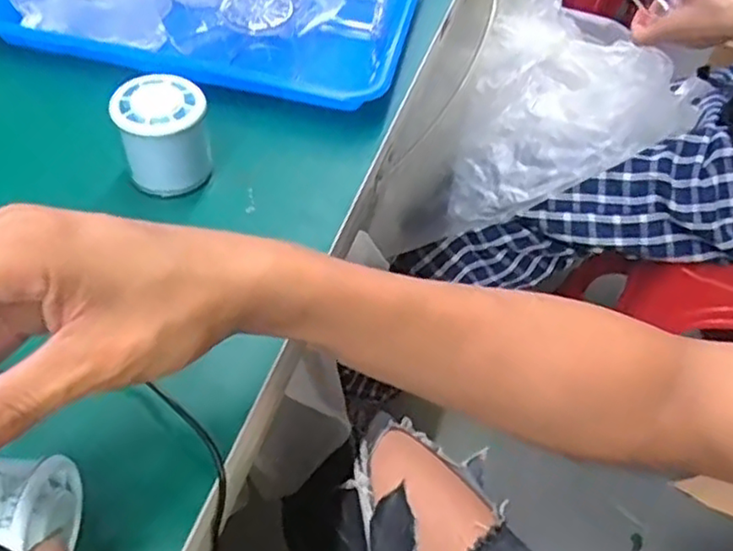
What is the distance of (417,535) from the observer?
546 millimetres

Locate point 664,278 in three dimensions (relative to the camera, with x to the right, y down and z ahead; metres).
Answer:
(0.392, 0.004, 0.885)

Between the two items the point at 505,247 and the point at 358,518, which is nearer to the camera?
the point at 358,518

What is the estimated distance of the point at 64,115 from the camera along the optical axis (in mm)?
496

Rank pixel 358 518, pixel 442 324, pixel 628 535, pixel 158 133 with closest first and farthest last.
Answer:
pixel 442 324
pixel 158 133
pixel 358 518
pixel 628 535

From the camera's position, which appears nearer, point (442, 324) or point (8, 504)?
point (8, 504)

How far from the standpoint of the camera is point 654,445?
347 mm

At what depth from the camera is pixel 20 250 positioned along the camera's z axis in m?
0.21

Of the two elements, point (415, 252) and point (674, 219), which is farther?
point (415, 252)

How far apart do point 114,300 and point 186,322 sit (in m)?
0.03

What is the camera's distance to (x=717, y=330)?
2.917 feet

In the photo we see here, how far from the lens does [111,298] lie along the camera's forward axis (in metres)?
0.23

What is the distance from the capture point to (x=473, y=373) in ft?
1.04

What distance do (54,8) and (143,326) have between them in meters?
0.38

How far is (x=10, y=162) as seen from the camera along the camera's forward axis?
480 millimetres

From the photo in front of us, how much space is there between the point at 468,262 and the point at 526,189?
0.15 m

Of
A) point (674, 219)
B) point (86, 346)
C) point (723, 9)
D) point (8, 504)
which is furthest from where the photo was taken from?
point (674, 219)

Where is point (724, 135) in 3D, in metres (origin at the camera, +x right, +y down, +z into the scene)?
(0.413, -0.161, 0.777)

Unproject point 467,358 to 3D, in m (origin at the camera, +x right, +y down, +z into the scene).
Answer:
(0.047, 0.039, 0.314)

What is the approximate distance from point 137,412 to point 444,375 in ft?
0.52

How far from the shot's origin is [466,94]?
0.84m

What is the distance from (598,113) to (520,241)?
181 mm

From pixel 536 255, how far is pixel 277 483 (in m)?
0.46
